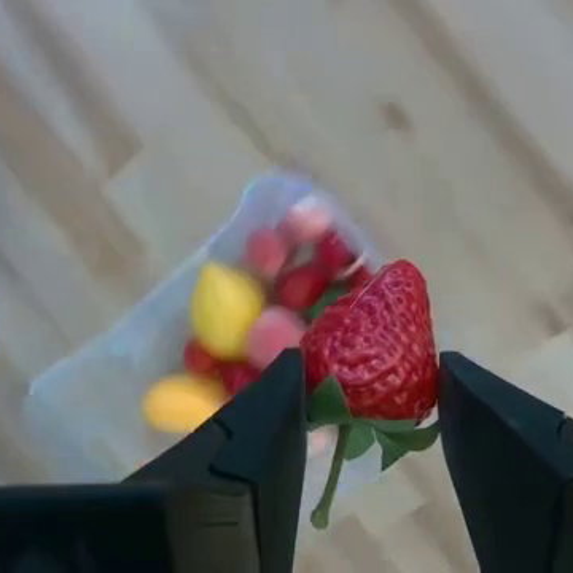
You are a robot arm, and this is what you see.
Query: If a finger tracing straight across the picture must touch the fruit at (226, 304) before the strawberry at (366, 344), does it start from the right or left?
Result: Left
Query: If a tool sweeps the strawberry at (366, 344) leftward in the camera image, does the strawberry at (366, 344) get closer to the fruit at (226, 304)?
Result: Yes
